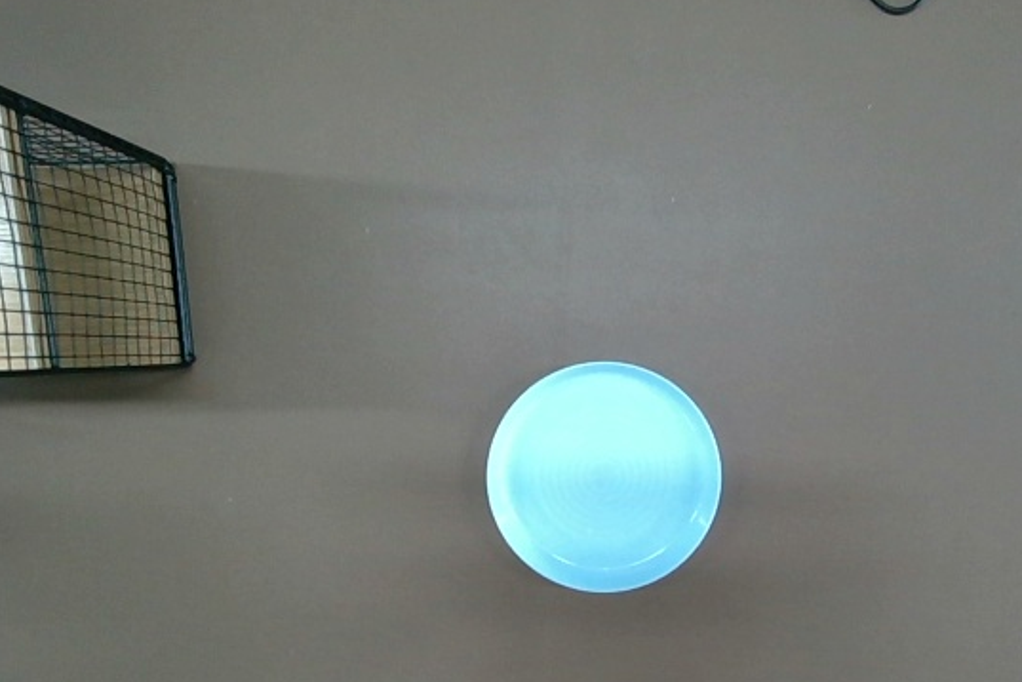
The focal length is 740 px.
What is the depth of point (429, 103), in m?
0.56
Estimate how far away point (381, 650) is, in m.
0.62
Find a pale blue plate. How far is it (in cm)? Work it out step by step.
Location: (606, 461)
Endpoints: (488, 477), (720, 477)
Span in the image = 720 − 488 = 232 px
Actual span ≈ 18.6 cm
Depth = focal length × actual span ÷ span in the image = 740 × 18.6 ÷ 232 = 59.3 cm
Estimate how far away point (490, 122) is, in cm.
55.9
